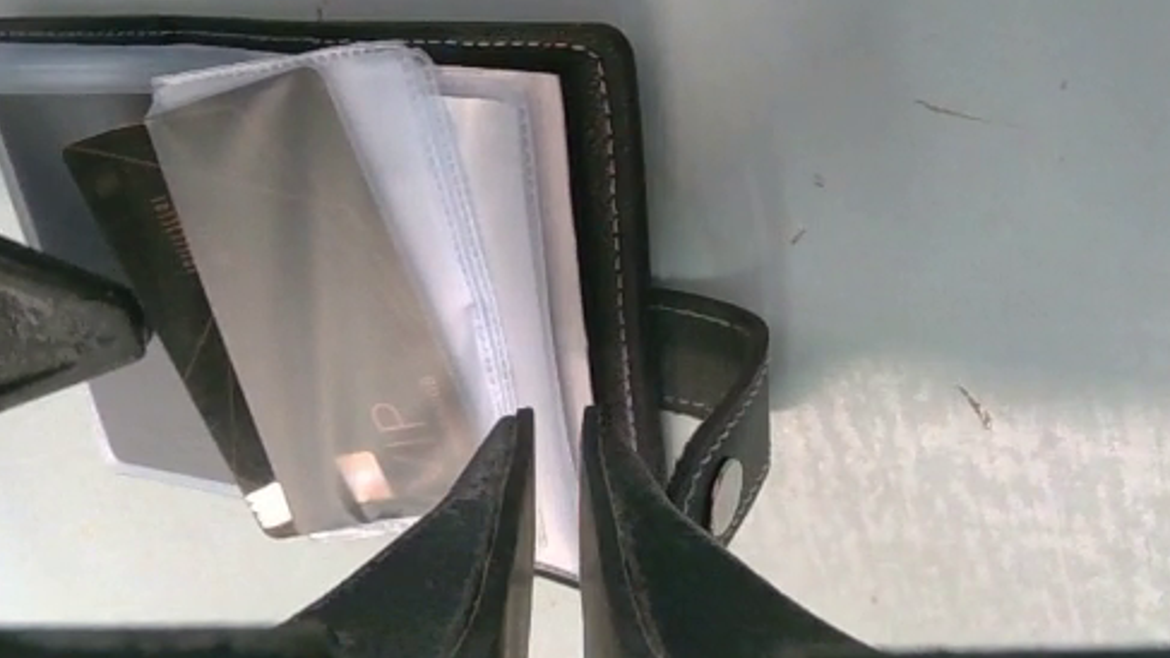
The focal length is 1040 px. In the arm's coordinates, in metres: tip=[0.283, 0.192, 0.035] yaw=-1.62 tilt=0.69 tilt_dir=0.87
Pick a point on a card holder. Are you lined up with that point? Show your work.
Card holder: at (673, 344)
Going straight down, the gripper lands at: (615, 391)
Error right in the image ≈ 0.007 m
Error up in the image ≈ 0.007 m
Image right, in the arm's axes = (cos(yaw), sin(yaw)) = (cos(-1.62), sin(-1.62)) = (-0.049, -0.999)
Image up, in the arm's axes = (-sin(yaw), cos(yaw)) = (0.999, -0.049)
Move = error right × image right + error up × image up = 0.007 × (-0.049, -0.999) + 0.007 × (0.999, -0.049) = (0.007, -0.007) m
Target = tip + move = (0.283, 0.192) + (0.007, -0.007) = (0.290, 0.185) m
Length of the move = √(0.007² + (-0.007)²) = 0.010 m
Lined up (within 0.02 m)? 0.010 < 0.02, so yes
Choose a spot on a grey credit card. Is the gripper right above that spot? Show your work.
Grey credit card: at (320, 313)
Going straight down, the gripper lands at: (615, 391)
Error right in the image ≈ -0.053 m
Error up in the image ≈ 0.002 m
Image right, in the arm's axes = (cos(yaw), sin(yaw)) = (cos(-1.62), sin(-1.62)) = (-0.049, -0.999)
Image up, in the arm's axes = (-sin(yaw), cos(yaw)) = (0.999, -0.049)
Move = error right × image right + error up × image up = -0.053 × (-0.049, -0.999) + 0.002 × (0.999, -0.049) = (0.005, 0.053) m
Target = tip + move = (0.283, 0.192) + (0.005, 0.053) = (0.288, 0.245) m
Length of the move = √(0.005² + 0.053²) = 0.053 m
Lined up (within 0.02 m)? 0.053 ≥ 0.02, so no
